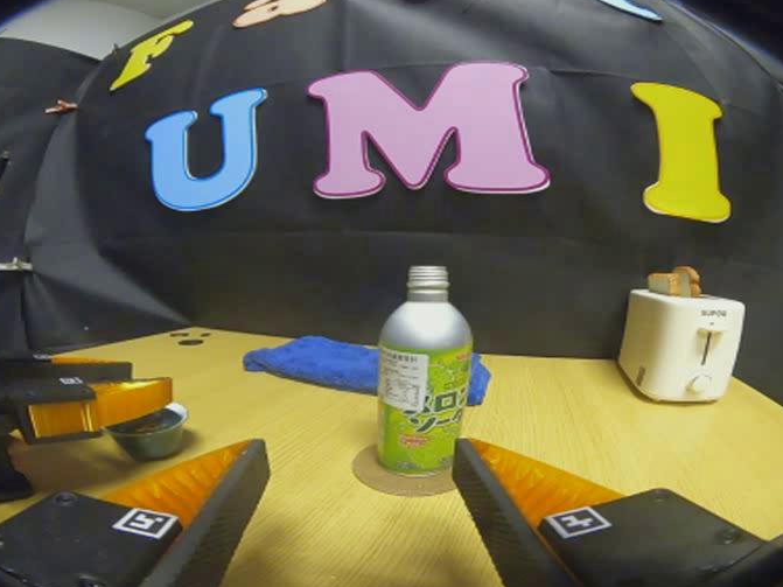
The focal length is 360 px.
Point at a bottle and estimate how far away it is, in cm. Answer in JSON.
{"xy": [424, 335], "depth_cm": 22.3}
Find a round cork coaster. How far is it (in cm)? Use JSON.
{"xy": [409, 487], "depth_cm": 23.0}
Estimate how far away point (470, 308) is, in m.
0.545
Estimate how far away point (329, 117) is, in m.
0.468
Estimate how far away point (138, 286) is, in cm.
68.5
